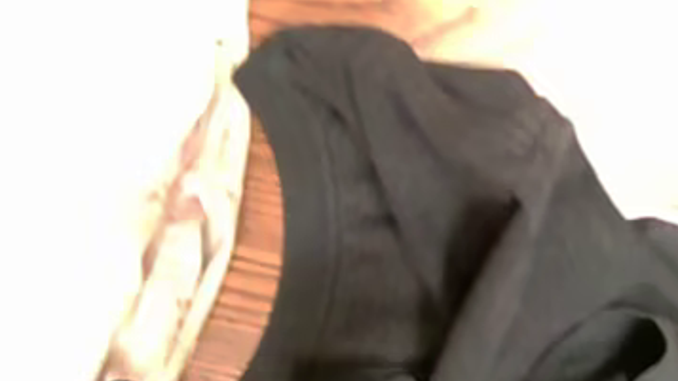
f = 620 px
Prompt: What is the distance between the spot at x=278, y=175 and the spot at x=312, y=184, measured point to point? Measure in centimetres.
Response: 1.5 cm.

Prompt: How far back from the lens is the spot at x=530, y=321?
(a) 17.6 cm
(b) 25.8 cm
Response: b

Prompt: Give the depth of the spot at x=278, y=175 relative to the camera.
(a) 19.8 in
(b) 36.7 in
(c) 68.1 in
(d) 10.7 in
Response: d

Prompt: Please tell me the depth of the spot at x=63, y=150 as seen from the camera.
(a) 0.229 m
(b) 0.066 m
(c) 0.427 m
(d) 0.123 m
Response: a

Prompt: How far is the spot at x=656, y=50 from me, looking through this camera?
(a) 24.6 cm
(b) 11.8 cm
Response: a

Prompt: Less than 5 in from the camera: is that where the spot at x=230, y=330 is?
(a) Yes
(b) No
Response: b

